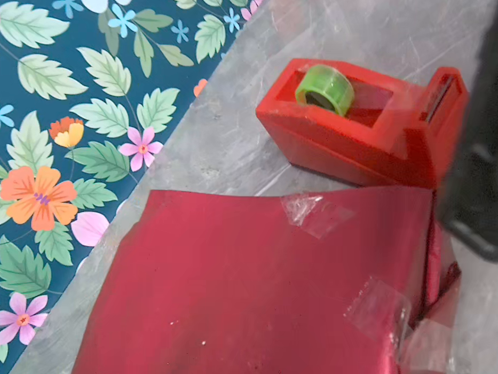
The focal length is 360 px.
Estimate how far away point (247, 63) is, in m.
0.499
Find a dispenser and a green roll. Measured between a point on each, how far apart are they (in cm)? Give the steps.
Dispenser: pixel (357, 135), depth ≈ 22.5 cm
Green roll: pixel (322, 90), depth ≈ 24.1 cm
Offset across the image ≈ 3.7 cm
Depth offset = 24.1 − 22.5 = 1.6 cm
Total distance = √(offset across the image² + depth offset²) = √(3.7² + 1.6²) = 4.0 cm
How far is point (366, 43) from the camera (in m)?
0.373
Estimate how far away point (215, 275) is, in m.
0.190
